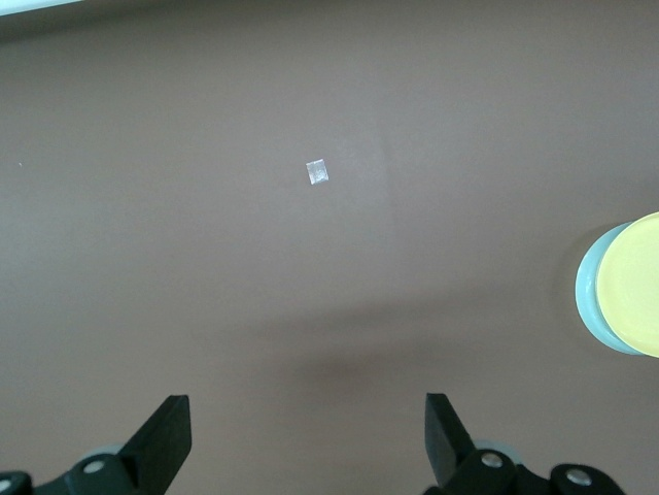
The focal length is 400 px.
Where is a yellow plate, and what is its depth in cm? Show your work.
Location: (628, 275)
Opposite edges: (627, 227), (627, 343)
Size in the image = 343 - 227 = 116 px
Actual size ≈ 14.7 cm
Depth = focal length · actual size / size in the image = 400 · 14.7 / 116 = 50.7 cm
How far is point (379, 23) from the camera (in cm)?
52.2
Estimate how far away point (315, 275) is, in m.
0.547
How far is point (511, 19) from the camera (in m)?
0.512
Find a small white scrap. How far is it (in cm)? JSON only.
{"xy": [316, 169], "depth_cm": 53.9}
